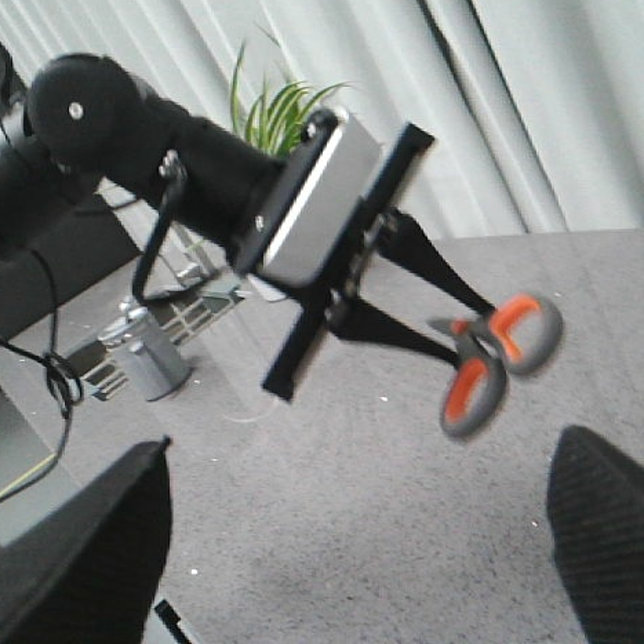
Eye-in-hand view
How far is the scissors at 491,356 from me, looking through this camera (cm)?

33.7

How far apart sideways are the gripper tips and the scissors at 491,356, and in what direction (cm)? Use signs: + is left.

-6.7

